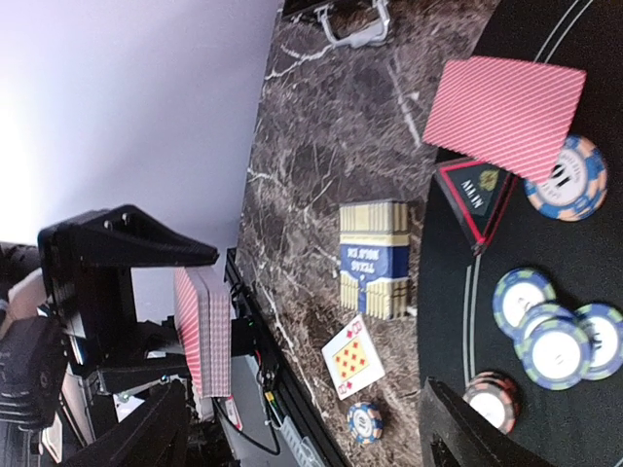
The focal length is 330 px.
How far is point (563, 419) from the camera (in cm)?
12.5
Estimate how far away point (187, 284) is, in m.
0.162
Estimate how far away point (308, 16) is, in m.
0.325
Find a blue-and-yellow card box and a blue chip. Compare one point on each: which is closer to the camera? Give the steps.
Blue-and-yellow card box: at (375, 226), depth ≈ 25.0 cm
Blue chip: at (557, 355), depth ≈ 12.8 cm
Depths: 12.8 < 25.0
Closer to the camera: blue chip
